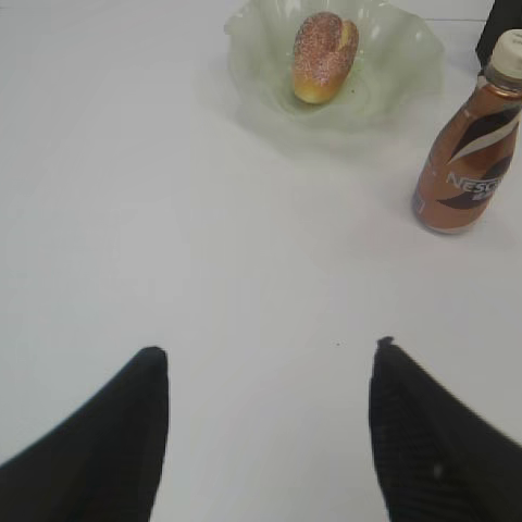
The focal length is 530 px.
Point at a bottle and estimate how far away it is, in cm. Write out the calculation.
Pixel: (471, 154)
Endpoints: (455, 115), (513, 148)
Size in the image = √((513 - 455)² + (148 - 115)²) = 67 px
Actual size ≈ 4.7 cm
Distance from the camera = focal length · actual size / size in the image = 530 · 4.7 / 67 = 37.2 cm
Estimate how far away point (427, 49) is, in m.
0.52
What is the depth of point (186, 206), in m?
0.45
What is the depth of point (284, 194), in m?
0.47
